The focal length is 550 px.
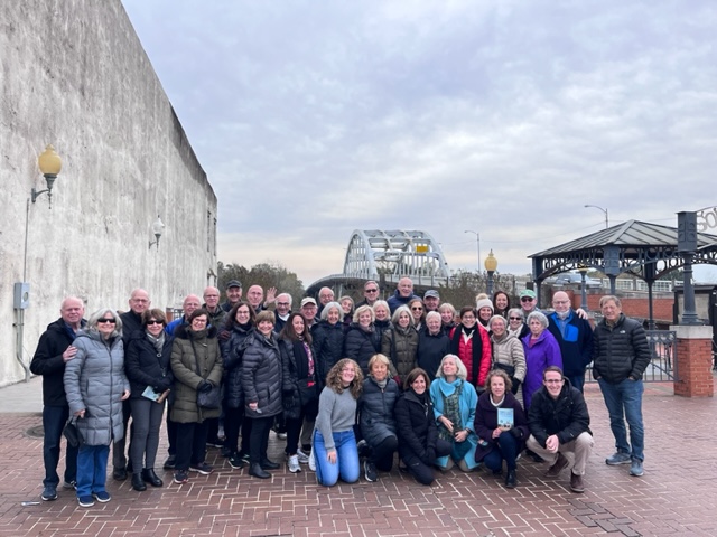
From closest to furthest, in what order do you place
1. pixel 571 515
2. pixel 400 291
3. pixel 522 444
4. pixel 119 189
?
pixel 571 515 < pixel 522 444 < pixel 400 291 < pixel 119 189

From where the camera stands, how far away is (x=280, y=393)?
5.59 meters

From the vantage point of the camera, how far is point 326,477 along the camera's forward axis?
16.9ft

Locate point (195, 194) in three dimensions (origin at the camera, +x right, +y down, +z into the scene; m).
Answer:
(-9.21, -4.21, 30.86)

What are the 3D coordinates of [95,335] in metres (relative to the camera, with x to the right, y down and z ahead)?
(-2.27, 0.58, 4.72)

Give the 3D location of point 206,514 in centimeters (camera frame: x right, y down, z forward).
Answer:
(-124, 201, 446)

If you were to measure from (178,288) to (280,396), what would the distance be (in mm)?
21470

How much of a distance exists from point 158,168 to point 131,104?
13.5ft

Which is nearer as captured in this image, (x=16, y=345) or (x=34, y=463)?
(x=34, y=463)

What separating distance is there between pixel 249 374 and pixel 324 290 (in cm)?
267

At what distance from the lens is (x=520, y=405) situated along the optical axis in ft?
18.0

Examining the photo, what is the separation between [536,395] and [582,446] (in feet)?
1.98

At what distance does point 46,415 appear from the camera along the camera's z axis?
4.73m

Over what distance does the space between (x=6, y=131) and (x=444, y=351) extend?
348 inches

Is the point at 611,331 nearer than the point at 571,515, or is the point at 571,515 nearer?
the point at 571,515

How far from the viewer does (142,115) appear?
19.2 meters

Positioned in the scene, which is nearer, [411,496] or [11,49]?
[411,496]

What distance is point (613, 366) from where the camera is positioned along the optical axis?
577 cm

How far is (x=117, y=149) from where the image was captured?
16.2 m

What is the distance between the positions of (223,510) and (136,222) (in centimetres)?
1562

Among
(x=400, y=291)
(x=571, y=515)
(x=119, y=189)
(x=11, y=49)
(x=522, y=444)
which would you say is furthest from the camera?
(x=119, y=189)

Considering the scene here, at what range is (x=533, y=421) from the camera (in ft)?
17.4

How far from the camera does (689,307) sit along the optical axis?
10.3 m
